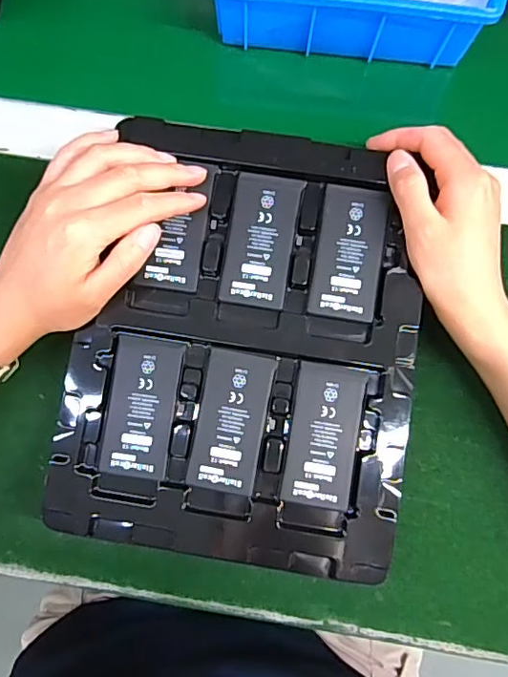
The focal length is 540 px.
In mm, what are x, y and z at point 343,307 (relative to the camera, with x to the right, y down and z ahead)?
(57, -19, 349)

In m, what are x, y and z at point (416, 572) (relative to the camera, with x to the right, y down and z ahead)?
(0.109, 0.159, 0.365)

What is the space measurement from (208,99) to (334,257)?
228mm

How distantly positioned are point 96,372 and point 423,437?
0.228 metres

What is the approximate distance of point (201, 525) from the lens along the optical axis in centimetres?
32.9

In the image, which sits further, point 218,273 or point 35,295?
point 218,273

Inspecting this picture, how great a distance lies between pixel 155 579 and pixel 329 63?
40.9 centimetres

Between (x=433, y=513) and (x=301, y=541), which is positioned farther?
(x=433, y=513)

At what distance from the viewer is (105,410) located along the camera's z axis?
0.342 metres

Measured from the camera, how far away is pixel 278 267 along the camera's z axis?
0.353 meters

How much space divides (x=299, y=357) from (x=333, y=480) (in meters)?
0.080

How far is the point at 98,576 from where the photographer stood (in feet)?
1.191

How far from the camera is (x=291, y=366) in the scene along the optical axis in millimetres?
347

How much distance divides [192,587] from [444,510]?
180 mm

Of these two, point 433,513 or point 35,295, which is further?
point 433,513

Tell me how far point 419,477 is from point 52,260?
11.06 inches

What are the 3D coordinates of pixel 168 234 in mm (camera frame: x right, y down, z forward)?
(-58, -69, 356)

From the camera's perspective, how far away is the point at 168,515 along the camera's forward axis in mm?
329

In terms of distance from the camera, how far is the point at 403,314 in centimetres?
34.6

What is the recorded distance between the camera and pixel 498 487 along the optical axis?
1.224 ft

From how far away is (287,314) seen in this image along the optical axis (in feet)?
1.153
